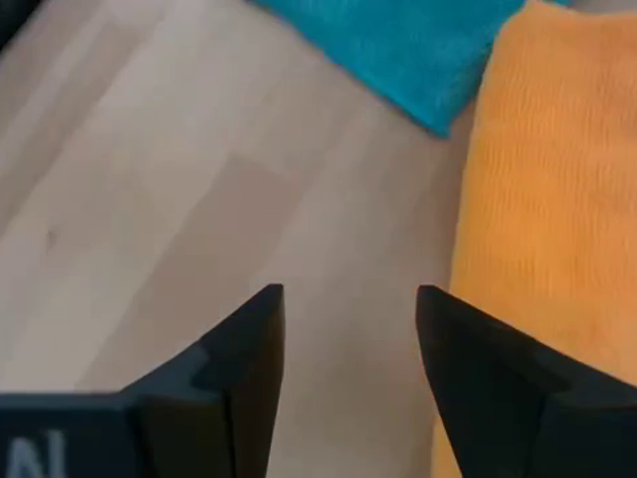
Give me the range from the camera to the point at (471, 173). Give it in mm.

165 mm

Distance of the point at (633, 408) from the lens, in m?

0.047 m

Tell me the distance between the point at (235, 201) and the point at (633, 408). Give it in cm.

18.0 cm

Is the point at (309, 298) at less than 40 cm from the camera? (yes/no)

yes

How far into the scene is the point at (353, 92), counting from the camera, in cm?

21.5 cm

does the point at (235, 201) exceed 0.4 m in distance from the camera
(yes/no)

no

